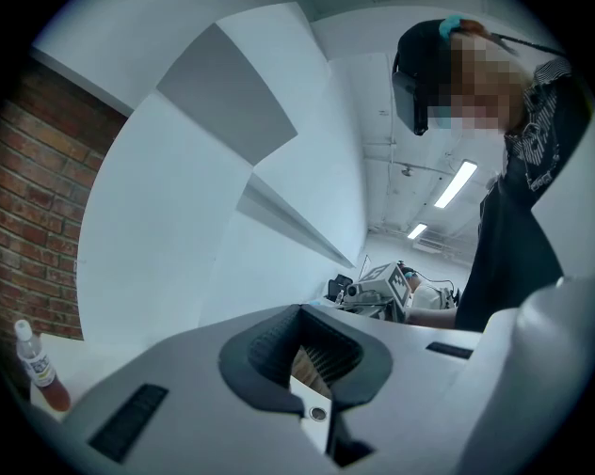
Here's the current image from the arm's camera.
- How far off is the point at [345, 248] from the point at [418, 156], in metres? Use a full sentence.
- Between the point at [418, 156] and the point at [345, 248], the distance is 1.561 metres.
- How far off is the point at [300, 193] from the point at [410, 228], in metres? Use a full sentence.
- Between the point at [410, 228] and the point at [300, 193], the distance is 3.320 metres.
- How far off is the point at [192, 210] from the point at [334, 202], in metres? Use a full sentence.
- Between the point at [334, 202] and the point at [192, 210], the distance is 1.055 metres.
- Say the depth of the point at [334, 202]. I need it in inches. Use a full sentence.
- The point at [334, 202] lies at roughly 46.2 inches from the camera.
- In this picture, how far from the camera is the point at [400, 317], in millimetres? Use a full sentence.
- From where the picture was taken, the point at [400, 317] is about 178 millimetres away.
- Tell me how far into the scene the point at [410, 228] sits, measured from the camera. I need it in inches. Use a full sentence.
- The point at [410, 228] has a depth from the camera of 110.3 inches.
